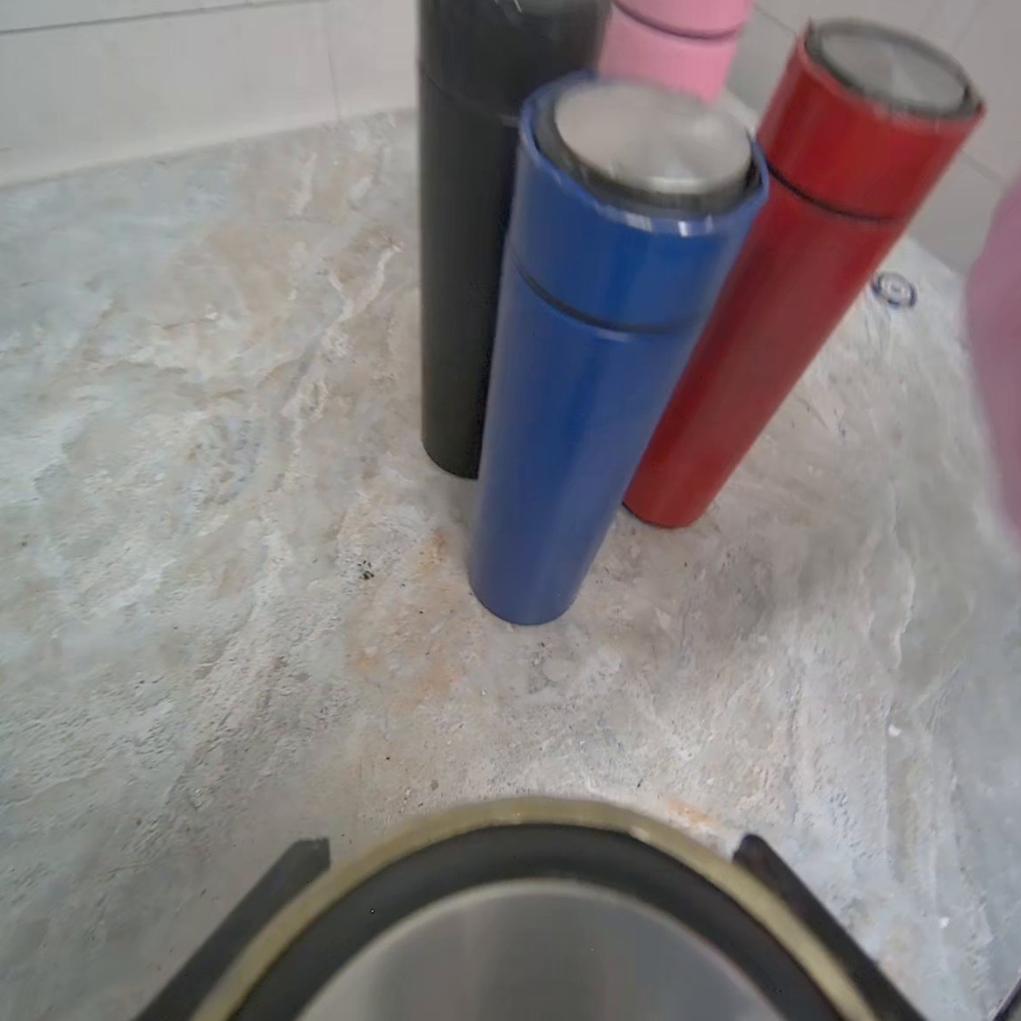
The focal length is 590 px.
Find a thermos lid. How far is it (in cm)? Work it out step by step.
Pixel: (643, 141)
Opposite edges: (549, 127), (750, 167)
Span in pixels = √((750 − 549)² + (167 − 127)²) = 205 px
Real span ≈ 5.0 cm
Depth = focal length × real span ÷ span in pixels = 590 × 5.0 ÷ 205 = 14.4 cm
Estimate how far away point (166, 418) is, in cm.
34.7
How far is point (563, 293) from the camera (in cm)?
15.3
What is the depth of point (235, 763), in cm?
26.4
